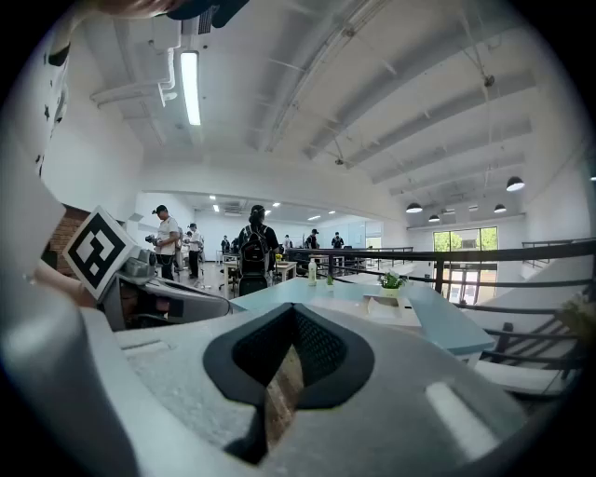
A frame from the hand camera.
Given the spot at pixel (220, 173) and the spot at pixel (372, 164), return the one closer to the camera.
a) the spot at pixel (220, 173) b) the spot at pixel (372, 164)
a
How far from the camera would you say the spot at pixel (385, 253) is?
a) 0.84 m b) 2.00 m c) 1.30 m d) 3.10 m
c
how far behind the spot at pixel (381, 140), depth-wise, is the spot at pixel (302, 225)?
a) 1.09 m b) 2.22 m
b
Tell me how far into the scene the spot at pixel (235, 124) sits, measured from the camera.
a) 1.21 m b) 2.33 m
b
Say the depth of the spot at pixel (256, 144).
a) 3.06 m b) 1.41 m
a
Could you tell me how far apart the spot at pixel (235, 124) and the spot at pixel (302, 225) really are?
a) 3.68 m b) 5.75 m
a
